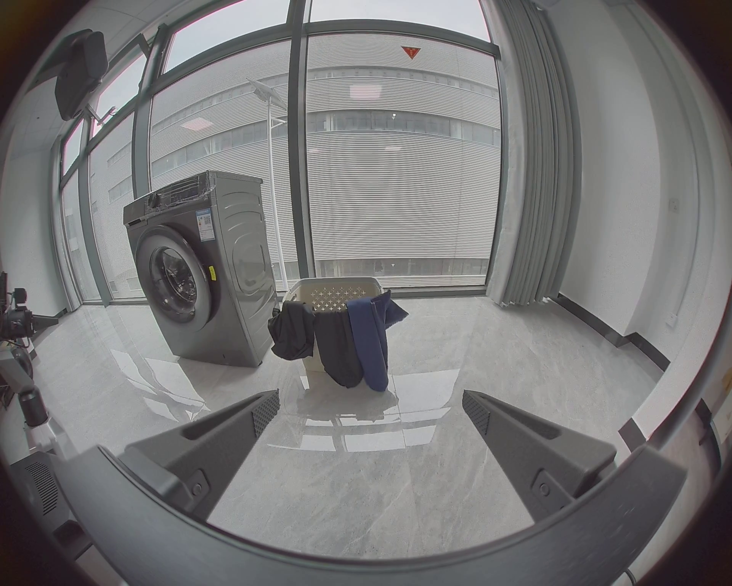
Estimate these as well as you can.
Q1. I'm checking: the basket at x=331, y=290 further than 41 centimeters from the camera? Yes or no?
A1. Yes

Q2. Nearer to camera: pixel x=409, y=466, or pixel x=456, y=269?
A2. The closer one is pixel x=409, y=466.

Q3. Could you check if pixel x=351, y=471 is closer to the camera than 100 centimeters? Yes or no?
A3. Yes

